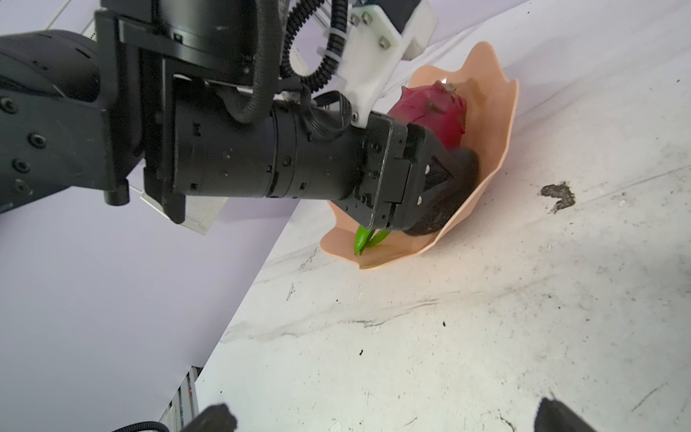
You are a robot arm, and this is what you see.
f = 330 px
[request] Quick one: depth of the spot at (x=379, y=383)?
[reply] 290 millimeters
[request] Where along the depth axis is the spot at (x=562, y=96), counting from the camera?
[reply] 300 millimeters
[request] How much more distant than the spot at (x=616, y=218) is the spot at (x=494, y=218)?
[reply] 80 millimeters
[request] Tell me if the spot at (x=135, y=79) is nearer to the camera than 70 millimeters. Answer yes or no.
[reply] No
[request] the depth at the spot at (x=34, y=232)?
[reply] 554 millimeters
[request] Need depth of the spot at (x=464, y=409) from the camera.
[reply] 218 millimeters
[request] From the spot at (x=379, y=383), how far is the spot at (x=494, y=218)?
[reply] 177 millimeters
